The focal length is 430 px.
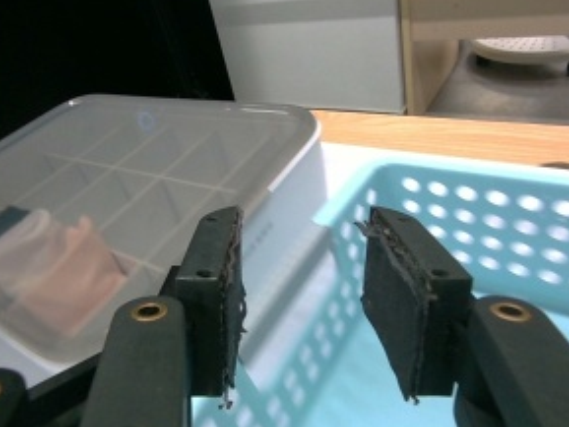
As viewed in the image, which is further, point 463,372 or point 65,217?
point 65,217

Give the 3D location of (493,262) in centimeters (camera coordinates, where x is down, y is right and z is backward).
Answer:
(2.8, 11.9, -24.8)

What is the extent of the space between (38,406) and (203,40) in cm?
152.6

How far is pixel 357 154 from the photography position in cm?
41.2

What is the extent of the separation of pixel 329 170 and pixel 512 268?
0.638ft

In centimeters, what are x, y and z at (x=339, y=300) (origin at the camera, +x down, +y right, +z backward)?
(4.8, 3.0, -23.6)

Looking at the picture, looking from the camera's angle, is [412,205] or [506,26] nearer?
[412,205]

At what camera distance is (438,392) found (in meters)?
0.078

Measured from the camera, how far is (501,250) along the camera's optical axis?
24.0 cm

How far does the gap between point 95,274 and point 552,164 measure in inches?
14.56

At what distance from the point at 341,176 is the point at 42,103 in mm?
1120

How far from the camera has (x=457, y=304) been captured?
7.4cm

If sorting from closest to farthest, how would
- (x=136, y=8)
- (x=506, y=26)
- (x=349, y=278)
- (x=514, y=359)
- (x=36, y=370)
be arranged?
(x=514, y=359) → (x=349, y=278) → (x=36, y=370) → (x=506, y=26) → (x=136, y=8)

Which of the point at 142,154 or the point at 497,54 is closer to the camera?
the point at 142,154

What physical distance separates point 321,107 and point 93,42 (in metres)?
0.830

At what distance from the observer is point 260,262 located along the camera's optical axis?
0.889ft

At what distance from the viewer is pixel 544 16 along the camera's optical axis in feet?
3.918

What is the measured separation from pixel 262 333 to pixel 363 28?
4.609 ft

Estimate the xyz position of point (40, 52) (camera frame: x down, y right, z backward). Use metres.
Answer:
(-0.446, -0.674, -1.150)

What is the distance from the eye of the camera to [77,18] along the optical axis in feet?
3.993

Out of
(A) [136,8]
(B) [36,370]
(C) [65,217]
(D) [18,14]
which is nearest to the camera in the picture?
(B) [36,370]

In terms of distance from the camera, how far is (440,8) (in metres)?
1.294

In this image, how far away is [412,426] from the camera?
0.211 m
